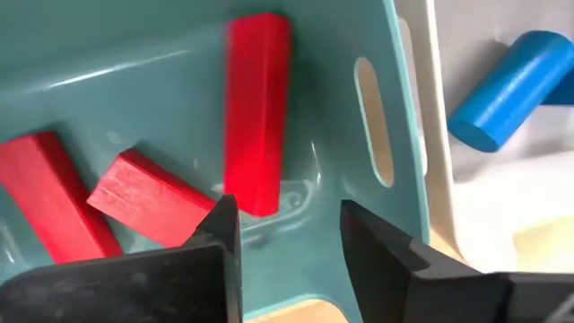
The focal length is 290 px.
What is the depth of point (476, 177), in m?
0.177
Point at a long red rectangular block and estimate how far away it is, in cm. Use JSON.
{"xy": [260, 32], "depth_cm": 12.9}
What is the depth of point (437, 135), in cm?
9.1
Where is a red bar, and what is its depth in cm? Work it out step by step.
Pixel: (140, 194)
Endpoints: (133, 229), (169, 173)
Size in the image = √((169 − 133)² + (229 − 173)²) = 67 px
Actual size ≈ 3.2 cm
Distance from the camera = focal length × actual size / size in the image = 290 × 3.2 / 67 = 13.9 cm
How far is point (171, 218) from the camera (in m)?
0.144
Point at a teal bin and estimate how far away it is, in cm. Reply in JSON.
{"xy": [112, 66], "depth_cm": 14.0}
